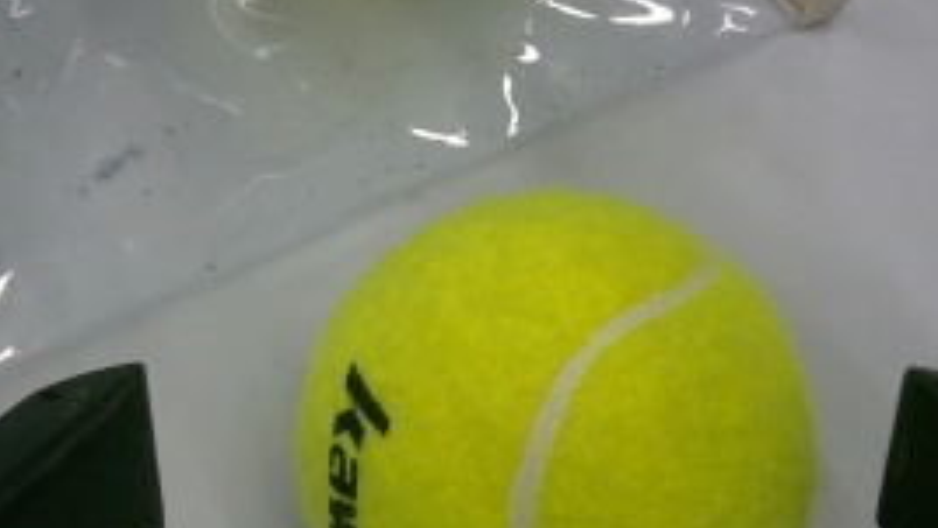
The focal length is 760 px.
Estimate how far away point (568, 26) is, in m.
0.175
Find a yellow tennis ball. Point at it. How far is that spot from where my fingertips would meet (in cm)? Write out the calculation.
Where the fingertips would meet: pixel (514, 389), depth: about 11.2 cm
Yellow tennis ball: pixel (561, 442), depth: about 7.3 cm
Ahead = object depth - fingertip depth = 7.3 - 11.2 = -3.9 cm
Right of the fingertips: about 0.1 cm
Down from the fingertips: about 0.3 cm
Straight-line distance = sqrt(ahead^2 + right^2 + down^2) = sqrt((-3.9)^2 + 0.1^2 + 0.3^2) = 3.9 cm
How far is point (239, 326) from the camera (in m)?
0.147
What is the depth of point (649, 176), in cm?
16.0
